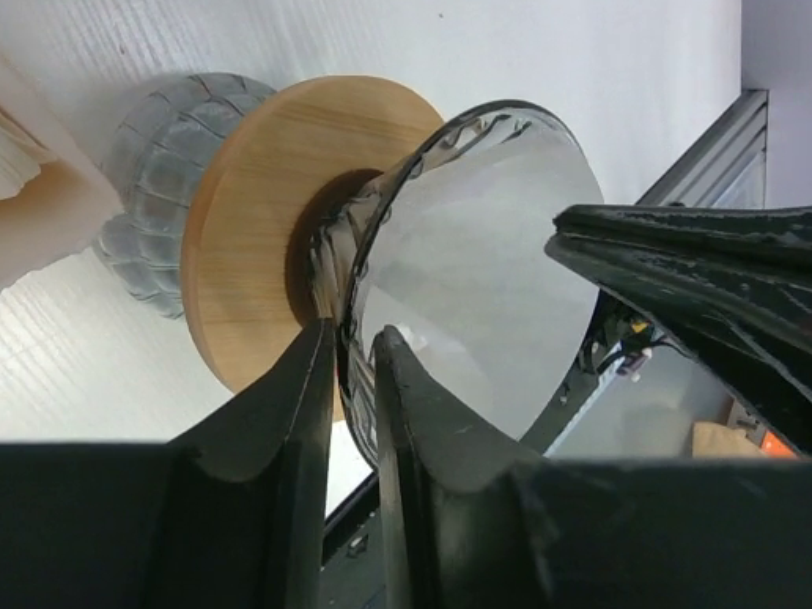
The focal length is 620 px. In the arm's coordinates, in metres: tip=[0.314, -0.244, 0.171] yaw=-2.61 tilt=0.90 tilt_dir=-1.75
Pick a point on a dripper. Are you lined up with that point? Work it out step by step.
Dripper: pixel (466, 241)
Where the gripper would land if it went straight down: (255, 294)
Offset right in the image ≈ 0.034 m
Offset up in the image ≈ 0.020 m
Image right, in the arm's axes = (cos(yaw), sin(yaw)) = (cos(-2.61), sin(-2.61)) = (-0.862, -0.507)
Image up, in the arm's axes = (-sin(yaw), cos(yaw)) = (0.507, -0.862)
Move = offset right * image right + offset up * image up = 0.034 * (-0.862, -0.507) + 0.020 * (0.507, -0.862) = (-0.019, -0.034) m
Goal = tip + move = (0.314, -0.244) + (-0.019, -0.034) = (0.295, -0.278) m
Length of the move = sqrt((-0.019)^2 + (-0.034)^2) = 0.039 m
Lined up (within 0.02 m)? 0.039 >= 0.02, so no
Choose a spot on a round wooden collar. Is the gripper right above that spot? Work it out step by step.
Round wooden collar: pixel (249, 217)
Where the gripper would land if it went straight down: (255, 294)
Offset right in the image ≈ -0.002 m
Offset up in the image ≈ 0.023 m
Image right, in the arm's axes = (cos(yaw), sin(yaw)) = (cos(-2.61), sin(-2.61)) = (-0.862, -0.507)
Image up, in the arm's axes = (-sin(yaw), cos(yaw)) = (0.507, -0.862)
Move = offset right * image right + offset up * image up = -0.002 * (-0.862, -0.507) + 0.023 * (0.507, -0.862) = (0.013, -0.019) m
Goal = tip + move = (0.314, -0.244) + (0.013, -0.019) = (0.327, -0.263) m
Length of the move = sqrt(0.013^2 + (-0.019)^2) = 0.023 m
Lined up (within 0.02 m)? 0.023 >= 0.02, so no
